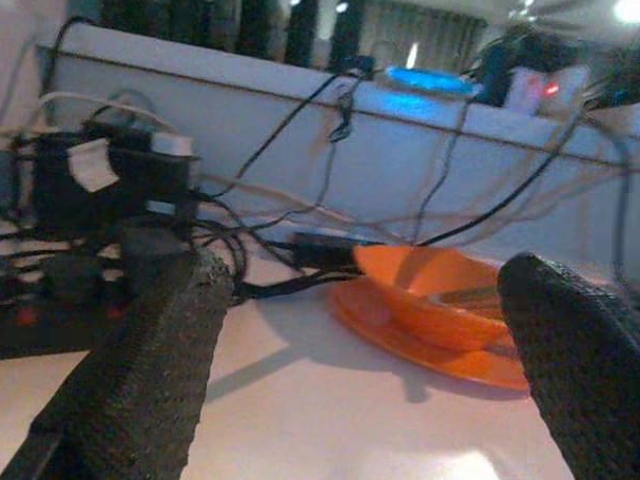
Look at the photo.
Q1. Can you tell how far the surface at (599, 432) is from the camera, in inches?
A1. 2.6 in.

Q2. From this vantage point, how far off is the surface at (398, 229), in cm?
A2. 58.0 cm.

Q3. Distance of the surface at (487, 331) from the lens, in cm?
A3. 33.6 cm.

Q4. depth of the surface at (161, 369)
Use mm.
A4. 67 mm.

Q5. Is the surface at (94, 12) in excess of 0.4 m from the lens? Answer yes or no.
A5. Yes.

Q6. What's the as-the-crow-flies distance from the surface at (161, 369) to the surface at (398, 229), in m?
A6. 0.531 m.

